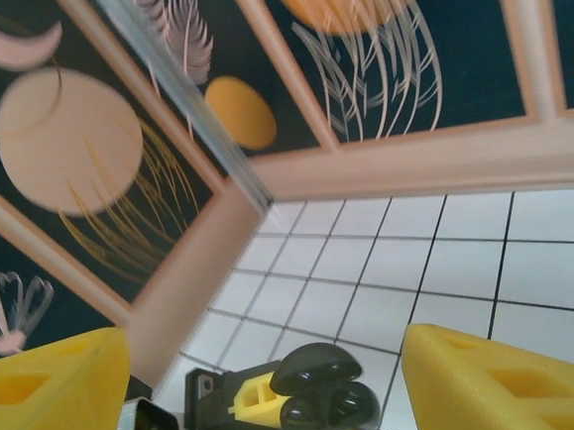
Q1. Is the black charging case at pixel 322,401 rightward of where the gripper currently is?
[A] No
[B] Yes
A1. [B] Yes

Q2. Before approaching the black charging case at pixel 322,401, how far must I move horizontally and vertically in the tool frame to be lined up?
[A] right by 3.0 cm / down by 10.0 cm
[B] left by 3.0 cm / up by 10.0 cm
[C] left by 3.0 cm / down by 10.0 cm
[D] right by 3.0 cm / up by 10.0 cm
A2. [A] right by 3.0 cm / down by 10.0 cm

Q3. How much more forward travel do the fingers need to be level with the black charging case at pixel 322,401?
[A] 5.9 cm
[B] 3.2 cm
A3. [A] 5.9 cm

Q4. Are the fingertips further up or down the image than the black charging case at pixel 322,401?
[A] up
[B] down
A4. [A] up

